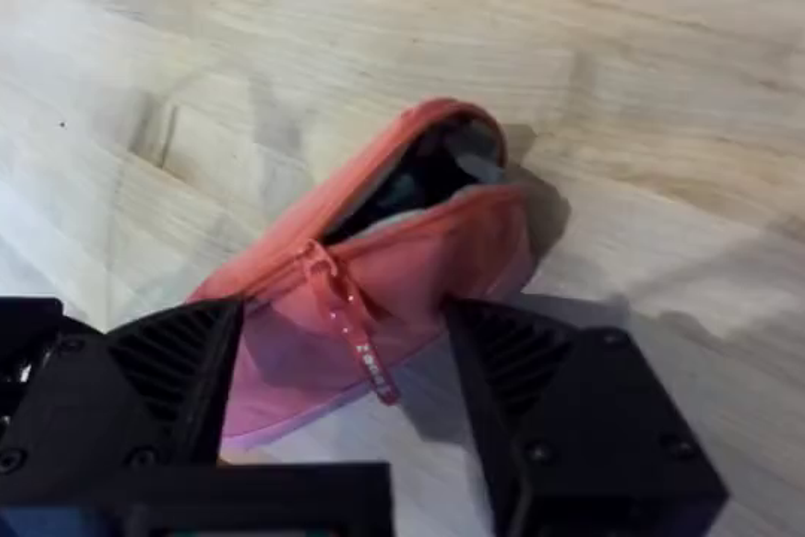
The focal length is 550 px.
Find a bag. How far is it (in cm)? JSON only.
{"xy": [404, 236], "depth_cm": 18.8}
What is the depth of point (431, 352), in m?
0.262
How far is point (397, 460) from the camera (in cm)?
27.2
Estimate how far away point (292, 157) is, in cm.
31.7
